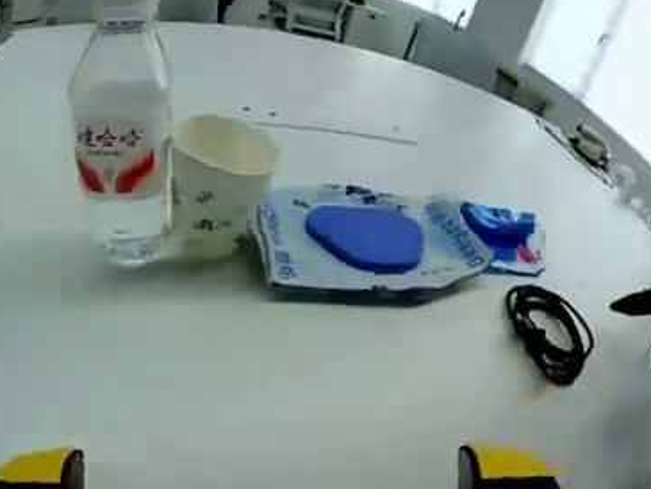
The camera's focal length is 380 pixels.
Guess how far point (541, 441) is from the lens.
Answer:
About 227 millimetres
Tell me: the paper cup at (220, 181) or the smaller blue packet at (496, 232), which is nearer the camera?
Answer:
The paper cup
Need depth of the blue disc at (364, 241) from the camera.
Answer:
About 297 millimetres
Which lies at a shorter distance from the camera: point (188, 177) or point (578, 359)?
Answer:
Point (188, 177)
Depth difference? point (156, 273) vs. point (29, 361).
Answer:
About 74 millimetres
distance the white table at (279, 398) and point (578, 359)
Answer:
About 294 millimetres
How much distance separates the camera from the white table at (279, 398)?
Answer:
About 193 millimetres
